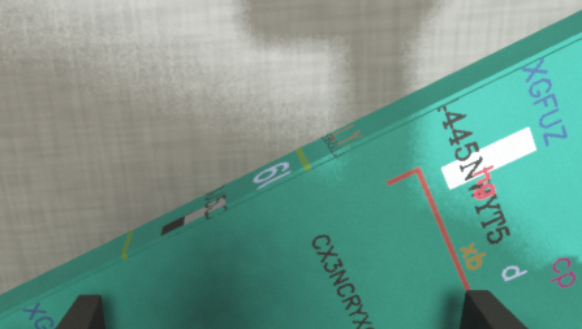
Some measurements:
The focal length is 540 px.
Taking depth into account, the book at (366, 282) and point (453, 229) are 0.023 metres apart.
Looking through the camera, the book at (366, 282) is about 0.129 metres away.
The segment joining point (442, 265) and point (176, 168) has a length of 0.067 metres.
Point (318, 265) lies at roughly 0.126 metres from the camera.
Seen from the camera, point (447, 242) lies at a depth of 0.128 metres.
Point (326, 34) sits 0.123 metres from the camera.
The direct distance between point (326, 34) and point (318, 265) works out to 0.053 metres.
Relative to the camera, point (453, 229) sits at a depth of 0.127 metres.
